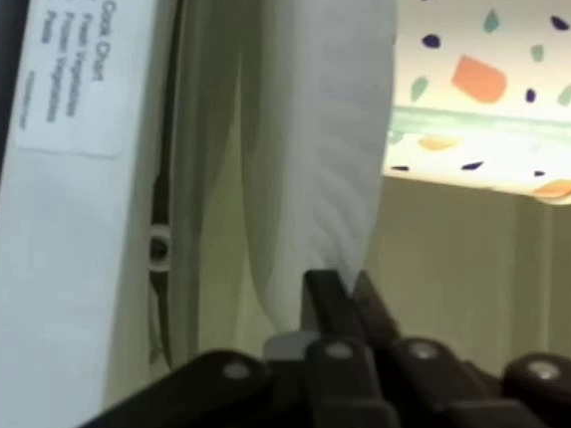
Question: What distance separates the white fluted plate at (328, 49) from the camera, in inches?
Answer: 6.3 inches from the camera.

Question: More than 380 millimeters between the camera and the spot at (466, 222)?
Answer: Yes.

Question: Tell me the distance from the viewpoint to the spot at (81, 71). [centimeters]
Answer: The spot at (81, 71) sits about 16.3 centimeters away.

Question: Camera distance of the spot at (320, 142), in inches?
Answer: Approximately 6.4 inches.

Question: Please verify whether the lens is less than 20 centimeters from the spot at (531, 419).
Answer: Yes.

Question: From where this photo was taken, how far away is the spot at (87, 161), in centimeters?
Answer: Around 15.9 centimeters.

